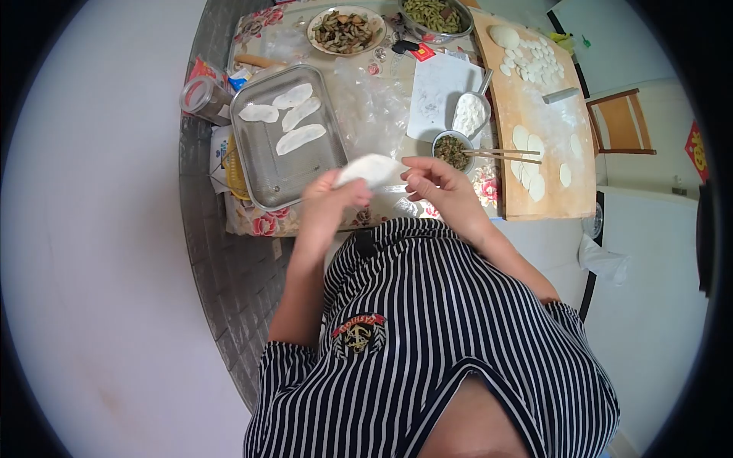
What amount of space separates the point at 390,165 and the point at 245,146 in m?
0.323

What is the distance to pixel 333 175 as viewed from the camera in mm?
330

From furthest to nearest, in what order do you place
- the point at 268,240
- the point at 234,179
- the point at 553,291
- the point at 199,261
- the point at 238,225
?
1. the point at 268,240
2. the point at 238,225
3. the point at 234,179
4. the point at 199,261
5. the point at 553,291

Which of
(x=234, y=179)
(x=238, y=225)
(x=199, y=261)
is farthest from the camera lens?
(x=238, y=225)

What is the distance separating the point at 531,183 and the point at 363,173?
1.779ft

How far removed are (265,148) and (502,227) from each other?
206.9 cm

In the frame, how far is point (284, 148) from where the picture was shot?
46.5 centimetres

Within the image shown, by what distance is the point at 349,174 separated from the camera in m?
0.329

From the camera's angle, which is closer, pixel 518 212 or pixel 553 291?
pixel 553 291

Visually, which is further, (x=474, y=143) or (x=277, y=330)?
(x=474, y=143)

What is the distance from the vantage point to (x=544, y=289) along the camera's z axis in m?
0.280

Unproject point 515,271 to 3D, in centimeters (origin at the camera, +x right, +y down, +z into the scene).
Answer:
(22.8, 5.0, 27.9)

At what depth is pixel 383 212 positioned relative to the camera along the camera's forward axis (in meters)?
0.577

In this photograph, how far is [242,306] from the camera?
63.6 cm

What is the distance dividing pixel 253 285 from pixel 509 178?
875 mm

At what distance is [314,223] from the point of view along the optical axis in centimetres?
30.8

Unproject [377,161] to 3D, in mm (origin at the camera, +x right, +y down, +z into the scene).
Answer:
(29, -108, 322)

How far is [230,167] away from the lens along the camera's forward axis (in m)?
0.484

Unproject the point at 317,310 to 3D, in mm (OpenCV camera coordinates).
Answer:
(-60, 113, 341)

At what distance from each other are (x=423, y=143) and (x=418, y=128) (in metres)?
0.043

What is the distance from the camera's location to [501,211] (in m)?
0.579

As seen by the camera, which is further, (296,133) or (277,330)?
(296,133)

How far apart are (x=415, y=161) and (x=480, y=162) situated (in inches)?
14.90
